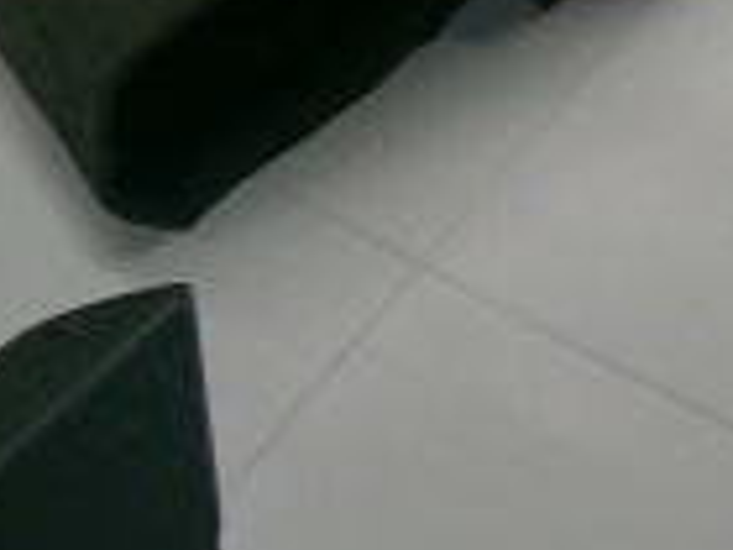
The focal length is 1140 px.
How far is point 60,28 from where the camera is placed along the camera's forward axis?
219mm

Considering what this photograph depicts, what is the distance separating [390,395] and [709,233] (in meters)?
0.06

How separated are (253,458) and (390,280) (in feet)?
0.12

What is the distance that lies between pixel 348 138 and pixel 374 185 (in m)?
0.01

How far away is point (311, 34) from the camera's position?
23.0 cm

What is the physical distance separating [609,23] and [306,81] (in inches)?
2.41

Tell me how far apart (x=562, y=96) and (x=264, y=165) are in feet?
0.19

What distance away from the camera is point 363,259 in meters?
0.21

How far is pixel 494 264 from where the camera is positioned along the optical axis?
20.1 centimetres

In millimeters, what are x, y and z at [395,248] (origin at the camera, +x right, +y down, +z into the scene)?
(6, -5, 210)

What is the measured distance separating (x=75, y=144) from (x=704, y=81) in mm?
115

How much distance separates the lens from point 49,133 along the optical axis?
0.25 metres

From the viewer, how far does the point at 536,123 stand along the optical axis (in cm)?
21.7

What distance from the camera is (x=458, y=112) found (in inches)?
8.83

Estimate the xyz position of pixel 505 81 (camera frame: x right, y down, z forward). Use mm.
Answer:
(28, -38, 226)

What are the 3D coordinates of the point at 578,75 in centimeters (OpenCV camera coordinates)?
(4.2, -3.9, 22.1)

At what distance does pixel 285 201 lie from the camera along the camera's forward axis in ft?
0.74

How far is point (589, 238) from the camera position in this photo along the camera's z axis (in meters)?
0.20
